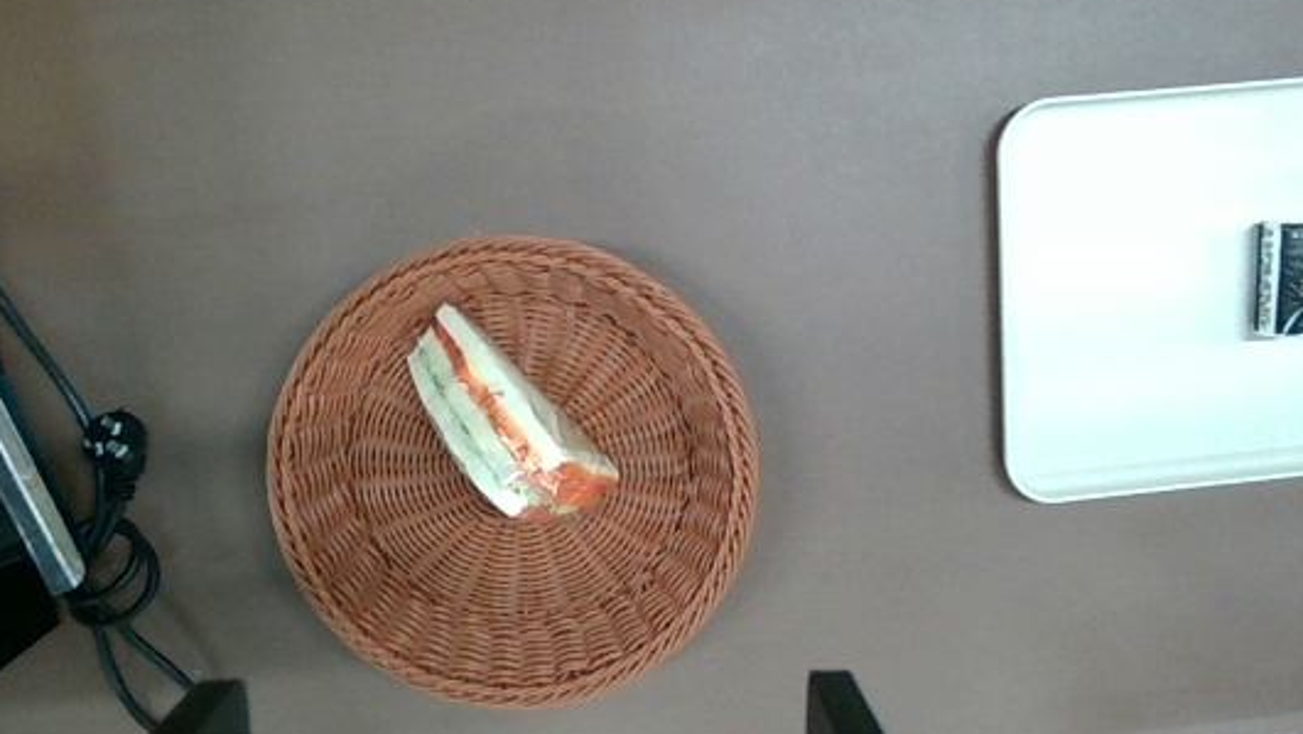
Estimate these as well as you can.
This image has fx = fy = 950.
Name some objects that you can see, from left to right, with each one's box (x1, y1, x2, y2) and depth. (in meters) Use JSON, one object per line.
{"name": "round wicker basket", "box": [267, 236, 758, 707], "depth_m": 0.616}
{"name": "wrapped sandwich", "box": [407, 304, 618, 520], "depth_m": 0.506}

